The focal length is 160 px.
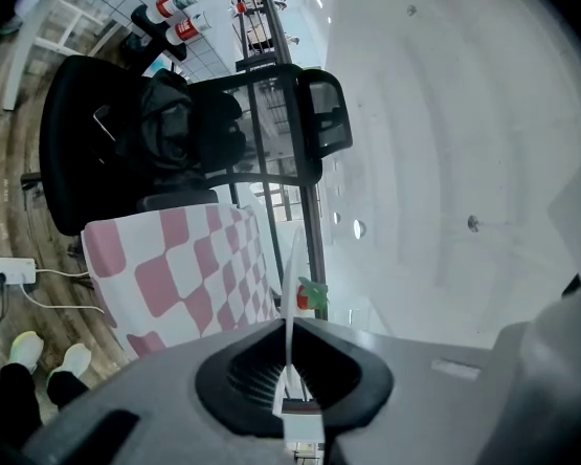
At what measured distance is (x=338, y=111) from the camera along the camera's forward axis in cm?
55.5

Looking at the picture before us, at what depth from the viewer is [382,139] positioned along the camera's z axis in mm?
3959

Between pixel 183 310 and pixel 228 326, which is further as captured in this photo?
pixel 228 326

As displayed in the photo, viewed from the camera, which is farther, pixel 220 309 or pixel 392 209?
pixel 392 209

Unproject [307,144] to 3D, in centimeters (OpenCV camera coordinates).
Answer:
(6.9, -35.4, 59.4)

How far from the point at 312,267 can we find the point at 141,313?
78.5cm

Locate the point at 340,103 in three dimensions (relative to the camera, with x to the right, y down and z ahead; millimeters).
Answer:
(210, -535, 548)

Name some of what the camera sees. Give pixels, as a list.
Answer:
- power strip [8, 273]
- plate [288, 283]

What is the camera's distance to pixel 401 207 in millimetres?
3762

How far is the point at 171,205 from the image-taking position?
0.258 m

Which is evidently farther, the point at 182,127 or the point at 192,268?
the point at 182,127

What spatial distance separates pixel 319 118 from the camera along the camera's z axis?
1.860 ft

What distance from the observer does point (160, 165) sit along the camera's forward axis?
392 mm

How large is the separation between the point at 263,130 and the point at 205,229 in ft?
1.496

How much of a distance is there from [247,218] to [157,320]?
50.1 cm

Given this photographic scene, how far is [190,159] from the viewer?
0.466 metres

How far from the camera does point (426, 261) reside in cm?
289.4

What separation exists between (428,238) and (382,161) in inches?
102.51
